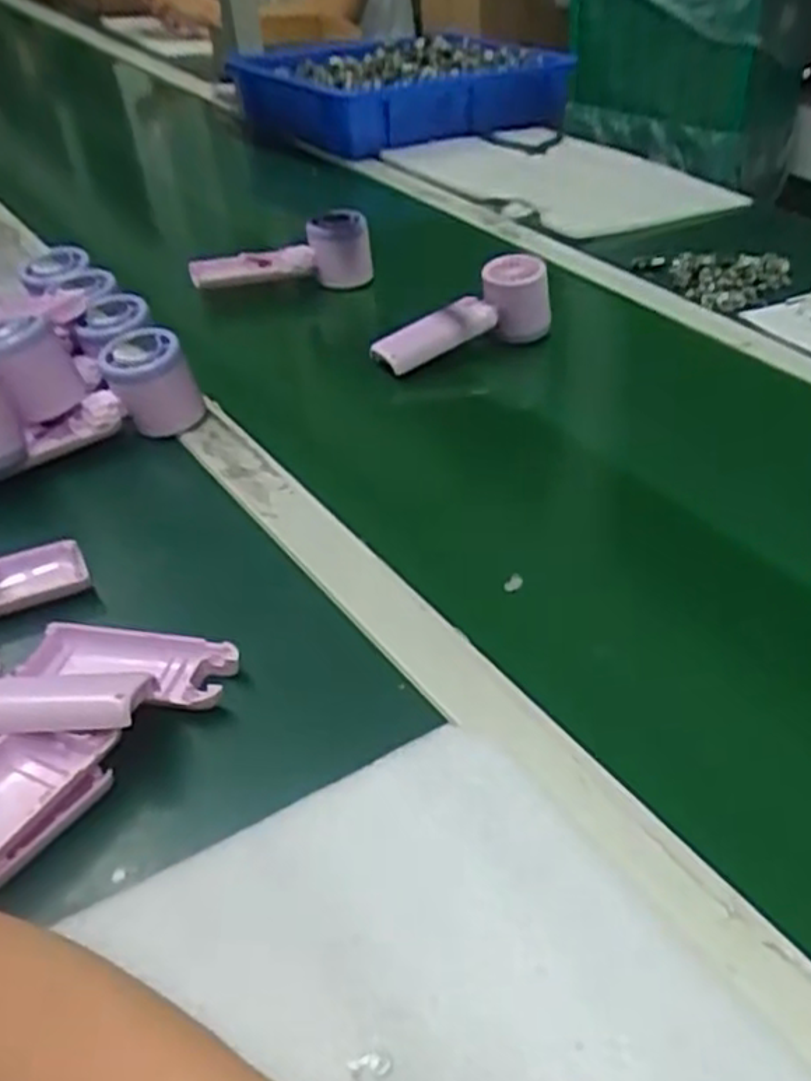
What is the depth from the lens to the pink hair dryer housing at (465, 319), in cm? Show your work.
Edges: (371, 345), (550, 300)
Physical span across the view ≈ 15.6 cm
Span in pixels = √((550 - 371)² + (345 - 300)²) = 185 px
Focal length ≈ 890 px
Depth = focal length · physical span / span in pixels = 890 · 15.6 / 185 = 75.0 cm
